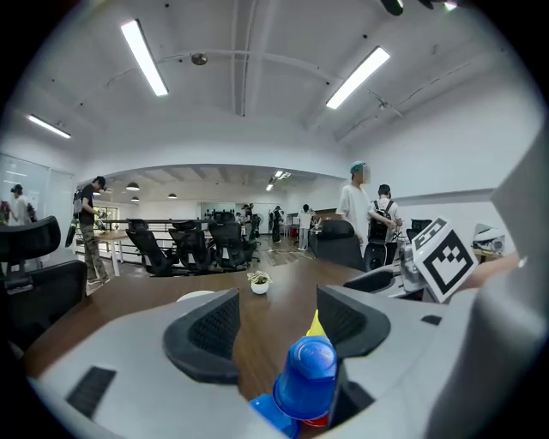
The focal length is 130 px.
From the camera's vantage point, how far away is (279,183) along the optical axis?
5056 mm

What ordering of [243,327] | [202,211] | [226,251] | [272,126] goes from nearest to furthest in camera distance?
[243,327]
[226,251]
[272,126]
[202,211]

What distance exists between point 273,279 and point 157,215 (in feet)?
18.894

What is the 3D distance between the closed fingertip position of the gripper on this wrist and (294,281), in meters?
0.470

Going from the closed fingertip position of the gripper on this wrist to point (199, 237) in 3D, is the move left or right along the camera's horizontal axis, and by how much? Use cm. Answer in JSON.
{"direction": "left", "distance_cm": 97.9}

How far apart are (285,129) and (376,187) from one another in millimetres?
2385

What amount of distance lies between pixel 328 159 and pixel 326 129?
2.609 ft

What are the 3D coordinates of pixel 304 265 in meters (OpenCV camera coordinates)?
(0.159, 0.261, 0.732)

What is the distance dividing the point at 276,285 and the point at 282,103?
124.07 inches

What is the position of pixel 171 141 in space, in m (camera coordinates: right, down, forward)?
(-2.286, -1.717, 2.067)

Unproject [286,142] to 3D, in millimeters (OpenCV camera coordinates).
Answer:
(199, -1753, 2623)

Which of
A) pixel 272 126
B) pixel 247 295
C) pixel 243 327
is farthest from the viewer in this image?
pixel 272 126

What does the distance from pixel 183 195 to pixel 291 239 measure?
476.3 cm

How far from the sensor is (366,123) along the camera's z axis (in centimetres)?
206.6

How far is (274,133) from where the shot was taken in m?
2.555

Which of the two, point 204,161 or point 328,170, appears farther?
point 328,170

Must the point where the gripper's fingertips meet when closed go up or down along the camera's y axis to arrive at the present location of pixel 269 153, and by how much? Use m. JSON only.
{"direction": "up", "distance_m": 1.503}

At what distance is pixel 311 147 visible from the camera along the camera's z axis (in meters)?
2.754

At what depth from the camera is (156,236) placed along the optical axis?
2176 millimetres

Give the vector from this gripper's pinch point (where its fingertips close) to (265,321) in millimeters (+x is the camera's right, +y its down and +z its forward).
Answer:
(-38, 209, 179)

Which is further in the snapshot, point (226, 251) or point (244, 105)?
point (244, 105)

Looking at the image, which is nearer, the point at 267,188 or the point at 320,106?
the point at 320,106

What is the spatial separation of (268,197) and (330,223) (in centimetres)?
422.2

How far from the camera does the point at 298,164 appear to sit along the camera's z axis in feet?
8.831

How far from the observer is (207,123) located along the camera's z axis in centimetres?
221.2

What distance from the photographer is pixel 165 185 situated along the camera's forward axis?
4.008 meters

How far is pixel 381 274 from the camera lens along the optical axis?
6.96 inches
